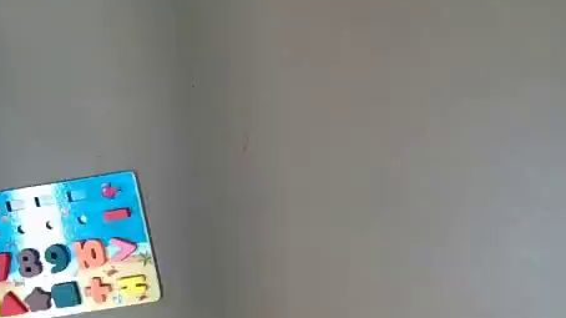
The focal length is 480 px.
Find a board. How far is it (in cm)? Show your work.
Pixel: (57, 250)
Endpoints: (27, 187), (47, 317)
Apparent size = √((47 − 27)² + (317 − 187)²) = 132 px
True size ≈ 17.7 cm
Depth = focal length × true size / apparent size = 480 × 17.7 / 132 = 64.4 cm
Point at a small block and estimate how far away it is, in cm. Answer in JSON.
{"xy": [65, 293], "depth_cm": 64.7}
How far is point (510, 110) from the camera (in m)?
0.622
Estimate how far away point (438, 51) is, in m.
0.612
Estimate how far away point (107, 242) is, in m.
0.637
